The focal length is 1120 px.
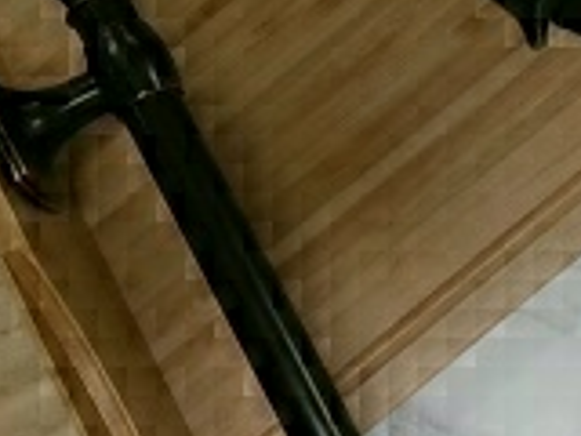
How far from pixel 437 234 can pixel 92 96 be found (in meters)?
0.140

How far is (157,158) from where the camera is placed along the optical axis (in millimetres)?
376

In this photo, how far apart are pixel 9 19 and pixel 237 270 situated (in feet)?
0.537

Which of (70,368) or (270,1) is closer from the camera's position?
(70,368)

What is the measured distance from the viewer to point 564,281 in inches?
16.88

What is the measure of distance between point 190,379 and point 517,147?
0.507ft

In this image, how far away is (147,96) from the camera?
377 mm

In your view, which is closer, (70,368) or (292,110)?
(70,368)

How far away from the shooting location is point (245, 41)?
44.7 centimetres

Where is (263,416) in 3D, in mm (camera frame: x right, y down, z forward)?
(-10, 76, 427)

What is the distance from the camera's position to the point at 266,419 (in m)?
0.427

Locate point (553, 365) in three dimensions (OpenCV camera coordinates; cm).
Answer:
(10.1, 5.7, 42.6)

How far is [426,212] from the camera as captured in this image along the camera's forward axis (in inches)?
16.95

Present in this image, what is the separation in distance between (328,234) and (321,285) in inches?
0.78

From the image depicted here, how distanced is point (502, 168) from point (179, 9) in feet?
0.470

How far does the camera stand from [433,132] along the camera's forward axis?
17.08 inches

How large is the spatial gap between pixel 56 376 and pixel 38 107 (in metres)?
0.094

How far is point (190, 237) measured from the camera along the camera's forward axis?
37.4 centimetres

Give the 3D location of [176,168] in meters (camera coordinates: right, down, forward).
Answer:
(-0.038, -0.016, 0.374)

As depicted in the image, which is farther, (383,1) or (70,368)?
(383,1)

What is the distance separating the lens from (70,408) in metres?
0.341
